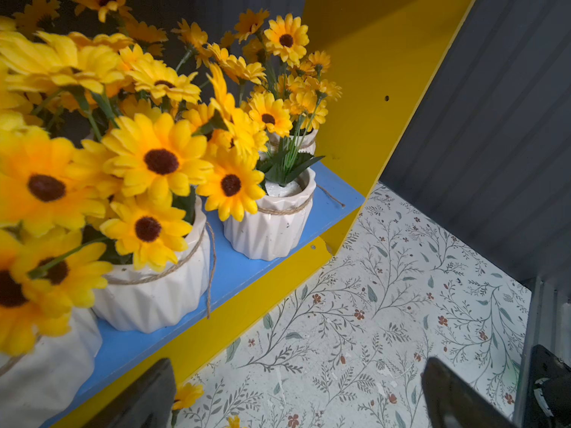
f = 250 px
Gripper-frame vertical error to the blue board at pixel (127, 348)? 2.8 inches down
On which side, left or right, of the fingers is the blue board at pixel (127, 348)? left
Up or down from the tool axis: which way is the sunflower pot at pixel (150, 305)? down
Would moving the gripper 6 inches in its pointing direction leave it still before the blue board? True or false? false
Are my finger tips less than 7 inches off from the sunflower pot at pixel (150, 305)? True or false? true
